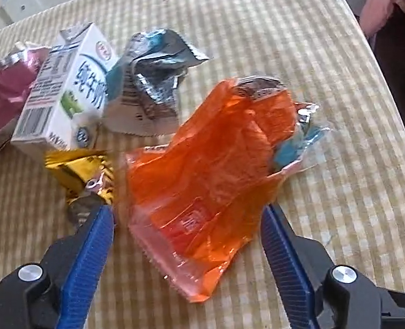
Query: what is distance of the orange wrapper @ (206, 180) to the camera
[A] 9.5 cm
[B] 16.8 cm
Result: B
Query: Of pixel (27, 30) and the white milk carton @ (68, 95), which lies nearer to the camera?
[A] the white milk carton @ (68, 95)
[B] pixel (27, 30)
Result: A
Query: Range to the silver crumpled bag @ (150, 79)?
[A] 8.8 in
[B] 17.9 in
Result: A
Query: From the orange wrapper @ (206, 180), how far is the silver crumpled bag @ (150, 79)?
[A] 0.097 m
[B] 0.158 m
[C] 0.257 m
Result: A
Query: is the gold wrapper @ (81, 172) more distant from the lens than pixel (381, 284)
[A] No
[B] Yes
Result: B
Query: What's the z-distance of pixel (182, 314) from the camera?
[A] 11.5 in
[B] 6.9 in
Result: B
